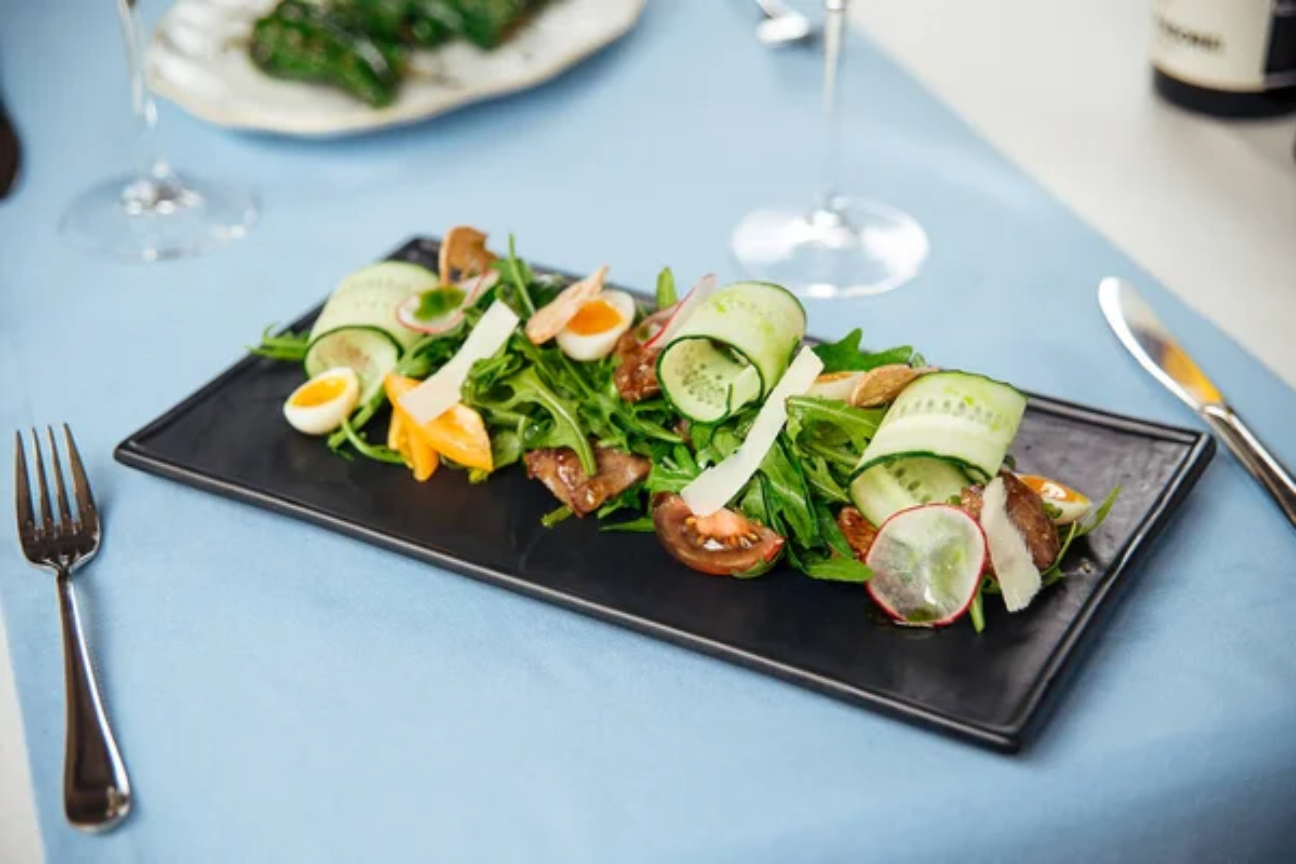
From the viewpoint of this photo, the black rectangular plate at (679, 595) is 73.6cm away.
The distance from the sliced mushroom at (884, 385) to the cucumber slice at (949, 424) is 3.3cm.
The actual distance between the silver fork at (83, 692) and the black rectangular plate at (679, 595) is close to 18.6cm.
The distance between the lens and the sliced mushroom at (884, 385) is 75.0cm.
Pixel (55, 491) appears at a camera distance of 82.7cm.
The camera sees the silver fork at (83, 692) at a depth of 72.4cm.
Judging by eye, the curled cucumber slice at (731, 351) is 79.7cm from the camera.
